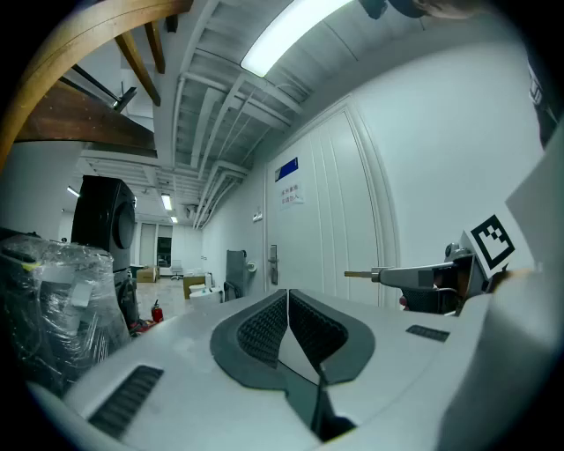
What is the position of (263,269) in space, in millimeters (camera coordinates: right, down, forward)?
(-218, 449, 1279)

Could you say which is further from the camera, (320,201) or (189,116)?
(189,116)

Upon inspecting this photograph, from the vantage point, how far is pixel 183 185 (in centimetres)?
237.5

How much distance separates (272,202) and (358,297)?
98.8cm

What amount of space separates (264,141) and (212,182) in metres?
1.184

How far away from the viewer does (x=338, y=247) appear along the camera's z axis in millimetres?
697

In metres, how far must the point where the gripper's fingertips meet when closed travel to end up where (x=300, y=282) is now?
0.837

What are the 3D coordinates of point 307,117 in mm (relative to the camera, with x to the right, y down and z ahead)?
(202, -980, 1010)

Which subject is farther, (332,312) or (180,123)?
(180,123)

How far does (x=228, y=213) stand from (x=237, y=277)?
4.604ft

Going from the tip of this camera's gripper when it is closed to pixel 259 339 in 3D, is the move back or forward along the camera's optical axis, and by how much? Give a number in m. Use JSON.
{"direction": "back", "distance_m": 0.044}

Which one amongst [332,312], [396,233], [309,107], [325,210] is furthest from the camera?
[309,107]

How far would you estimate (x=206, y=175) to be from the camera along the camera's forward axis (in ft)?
6.863

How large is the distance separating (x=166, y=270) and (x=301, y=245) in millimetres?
5505

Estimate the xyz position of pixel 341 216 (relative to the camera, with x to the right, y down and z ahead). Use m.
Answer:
(0.313, -0.049, 0.704)

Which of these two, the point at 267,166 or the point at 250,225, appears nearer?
the point at 267,166

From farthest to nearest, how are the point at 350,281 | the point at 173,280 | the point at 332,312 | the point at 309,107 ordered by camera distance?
the point at 173,280
the point at 309,107
the point at 350,281
the point at 332,312

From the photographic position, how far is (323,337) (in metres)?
0.065

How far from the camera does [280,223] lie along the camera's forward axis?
3.604 ft

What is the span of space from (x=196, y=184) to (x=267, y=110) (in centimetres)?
224.2

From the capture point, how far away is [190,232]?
416.1 centimetres

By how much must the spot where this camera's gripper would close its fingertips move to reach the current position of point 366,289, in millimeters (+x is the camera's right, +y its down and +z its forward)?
(387, 260, 443)

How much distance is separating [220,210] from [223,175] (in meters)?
1.197

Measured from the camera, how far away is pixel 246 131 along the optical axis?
1.436 m

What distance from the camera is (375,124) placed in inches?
21.04

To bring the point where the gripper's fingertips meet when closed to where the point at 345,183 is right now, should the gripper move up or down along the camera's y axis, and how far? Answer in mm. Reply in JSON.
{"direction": "up", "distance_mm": 289}

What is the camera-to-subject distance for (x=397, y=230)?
1.544 feet
